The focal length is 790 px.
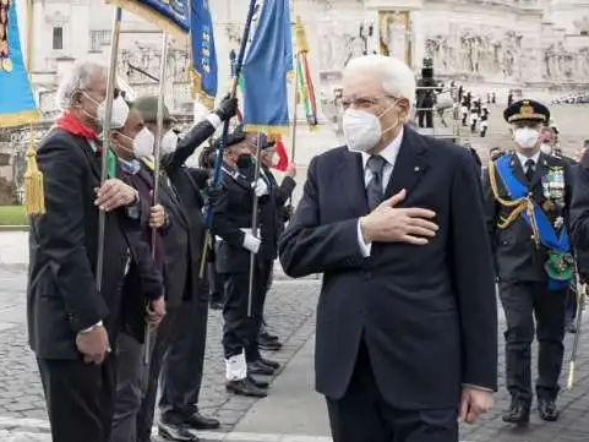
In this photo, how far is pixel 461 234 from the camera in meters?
3.11

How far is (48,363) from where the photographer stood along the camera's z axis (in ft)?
12.0

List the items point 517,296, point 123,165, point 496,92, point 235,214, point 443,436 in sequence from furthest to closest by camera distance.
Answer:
point 496,92 → point 235,214 → point 517,296 → point 123,165 → point 443,436

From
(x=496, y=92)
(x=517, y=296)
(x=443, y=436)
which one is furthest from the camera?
(x=496, y=92)

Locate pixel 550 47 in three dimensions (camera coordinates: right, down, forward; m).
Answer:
(16.37, -11.14, 51.10)

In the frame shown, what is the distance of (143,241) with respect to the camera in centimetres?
415

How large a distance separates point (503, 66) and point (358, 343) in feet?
157

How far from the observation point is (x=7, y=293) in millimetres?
12091

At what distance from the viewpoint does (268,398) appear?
6.64m

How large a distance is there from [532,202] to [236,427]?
2864mm

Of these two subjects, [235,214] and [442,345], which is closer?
[442,345]

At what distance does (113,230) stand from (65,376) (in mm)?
717

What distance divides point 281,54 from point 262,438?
11.8 feet

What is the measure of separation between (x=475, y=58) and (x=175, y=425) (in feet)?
146

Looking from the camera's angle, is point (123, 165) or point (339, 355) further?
point (123, 165)

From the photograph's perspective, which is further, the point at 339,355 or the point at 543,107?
the point at 543,107

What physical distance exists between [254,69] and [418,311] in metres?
4.63

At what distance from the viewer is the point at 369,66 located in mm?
3185

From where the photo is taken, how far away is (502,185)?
6.47 meters

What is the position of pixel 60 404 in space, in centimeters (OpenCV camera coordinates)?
(-108, 84, 365)

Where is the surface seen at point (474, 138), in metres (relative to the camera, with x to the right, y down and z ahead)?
(6.56, -3.00, 29.17)

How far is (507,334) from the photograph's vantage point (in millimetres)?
6127

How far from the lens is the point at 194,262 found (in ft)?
17.6
